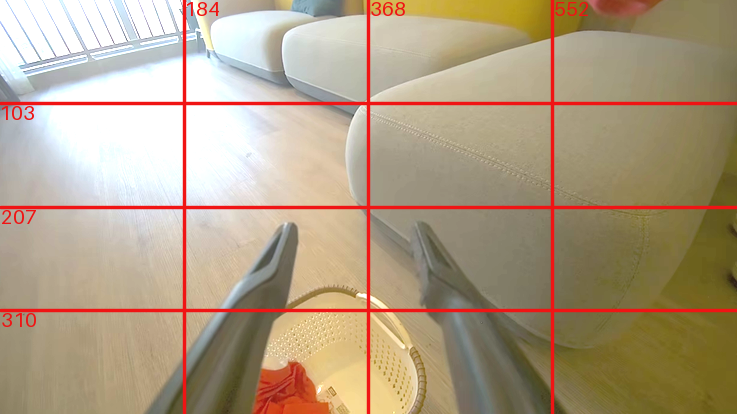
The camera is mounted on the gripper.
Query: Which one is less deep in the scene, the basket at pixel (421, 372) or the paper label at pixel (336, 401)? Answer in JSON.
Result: {"answer": "basket"}
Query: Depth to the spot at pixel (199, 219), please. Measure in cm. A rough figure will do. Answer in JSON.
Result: {"answer_cm": 85}
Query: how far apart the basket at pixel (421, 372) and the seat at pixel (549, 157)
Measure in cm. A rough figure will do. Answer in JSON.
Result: {"answer_cm": 32}
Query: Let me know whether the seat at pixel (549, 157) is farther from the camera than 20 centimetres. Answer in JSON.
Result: {"answer": true}
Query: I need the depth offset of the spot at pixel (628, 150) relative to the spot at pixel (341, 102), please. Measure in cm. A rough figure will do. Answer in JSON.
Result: {"answer_cm": -94}
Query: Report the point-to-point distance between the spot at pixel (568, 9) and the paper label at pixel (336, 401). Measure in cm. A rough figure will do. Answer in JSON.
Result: {"answer_cm": 146}
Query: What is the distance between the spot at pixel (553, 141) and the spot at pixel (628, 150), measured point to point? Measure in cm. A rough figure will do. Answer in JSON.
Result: {"answer_cm": 9}
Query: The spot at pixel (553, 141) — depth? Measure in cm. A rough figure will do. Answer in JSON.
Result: {"answer_cm": 38}
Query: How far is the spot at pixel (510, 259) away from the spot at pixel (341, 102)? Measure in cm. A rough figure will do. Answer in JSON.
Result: {"answer_cm": 109}
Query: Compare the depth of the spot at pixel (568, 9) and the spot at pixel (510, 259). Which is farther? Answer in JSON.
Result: {"answer": "spot at pixel (568, 9)"}
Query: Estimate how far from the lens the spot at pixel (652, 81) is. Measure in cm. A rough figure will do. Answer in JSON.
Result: {"answer_cm": 49}
